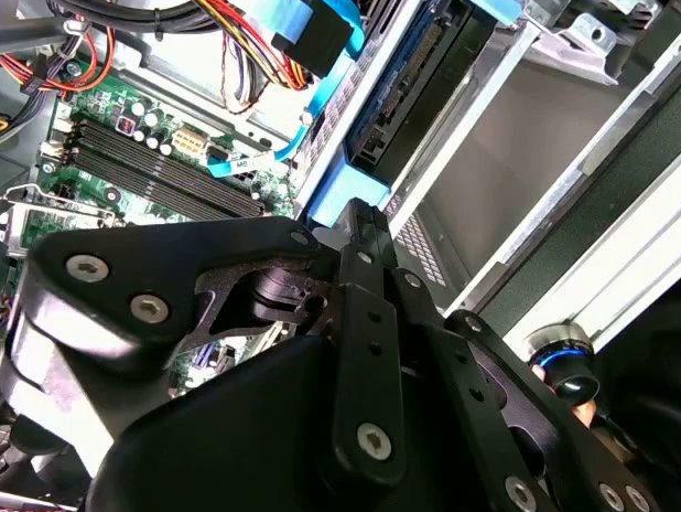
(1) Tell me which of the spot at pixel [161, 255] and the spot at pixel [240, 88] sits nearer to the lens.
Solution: the spot at pixel [161, 255]
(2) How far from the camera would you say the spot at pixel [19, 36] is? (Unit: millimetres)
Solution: around 205 mm
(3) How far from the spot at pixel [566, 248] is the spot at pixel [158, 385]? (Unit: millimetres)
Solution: around 154 mm
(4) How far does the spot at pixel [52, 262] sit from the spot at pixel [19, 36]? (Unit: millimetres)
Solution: around 203 mm
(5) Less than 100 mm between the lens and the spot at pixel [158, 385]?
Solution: yes
